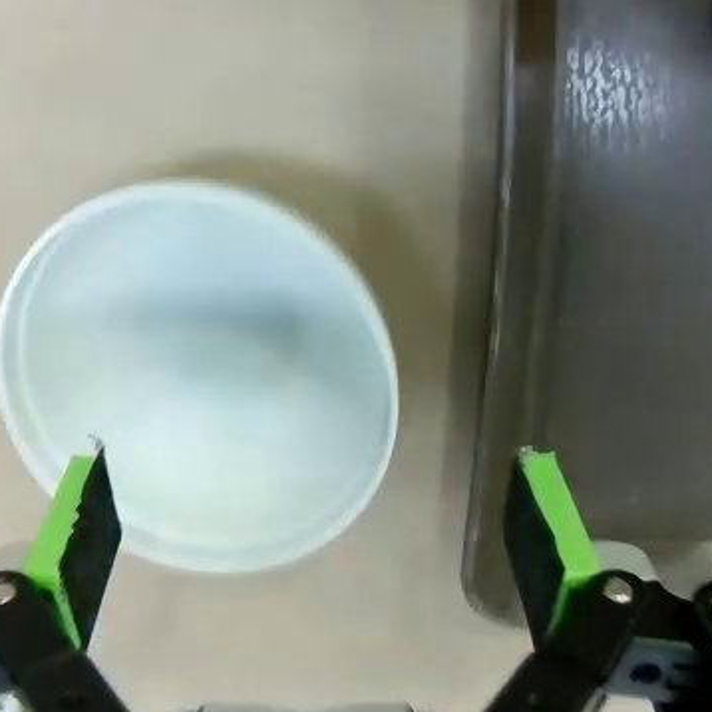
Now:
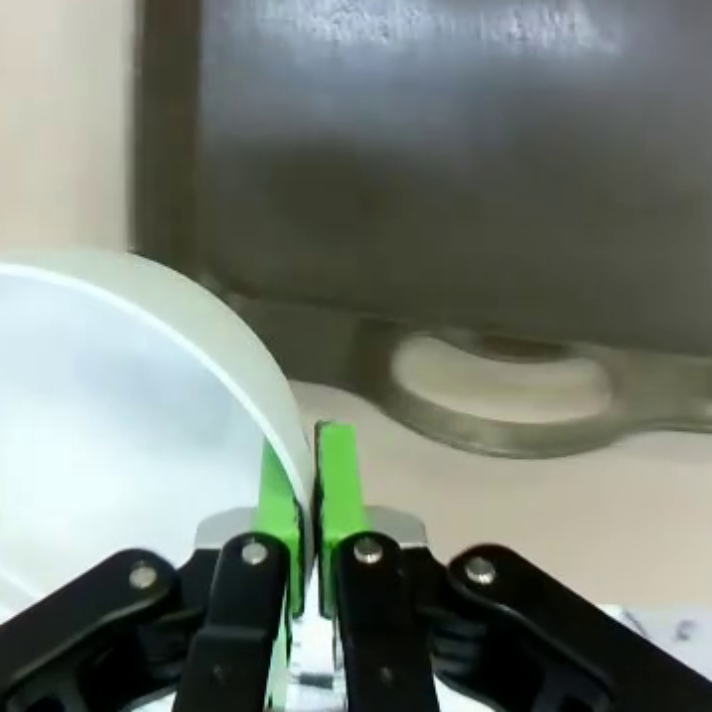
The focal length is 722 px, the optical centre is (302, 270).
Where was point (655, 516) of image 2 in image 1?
out of view
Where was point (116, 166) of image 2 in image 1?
[412, 428]
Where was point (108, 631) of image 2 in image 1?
on the gripper
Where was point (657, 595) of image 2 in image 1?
out of view
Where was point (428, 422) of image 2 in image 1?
out of view
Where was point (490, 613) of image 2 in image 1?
on the gripper
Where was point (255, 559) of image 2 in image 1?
on the gripper
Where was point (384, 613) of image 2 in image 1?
on the gripper
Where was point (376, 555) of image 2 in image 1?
on the gripper
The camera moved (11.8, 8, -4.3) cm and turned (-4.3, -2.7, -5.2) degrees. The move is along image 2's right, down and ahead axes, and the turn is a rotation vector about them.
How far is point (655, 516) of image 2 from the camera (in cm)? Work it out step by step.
Same point in image 1: out of view, so can't triangulate
Depth by eye ≈ 28.5 cm
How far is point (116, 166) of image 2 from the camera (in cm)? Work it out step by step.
Same point in image 1: (412, 428)
Lens distortion: small
Without the rotation = (412, 428) rotated by (4.3, 2.7, 5.2) degrees = (433, 384)
Shift in x = 433 - 116 = 317 px
Pixels from centre = 433 - 302 = 131 px
Depth = (focal length · move right - pixels from centre · move ahead) / shift = (722 · 11.8 - 131 · (-4.3)) / 317 = (8519.6 - (-563.3)) / 317 = 9082.9 / 317 = 28.7 cm
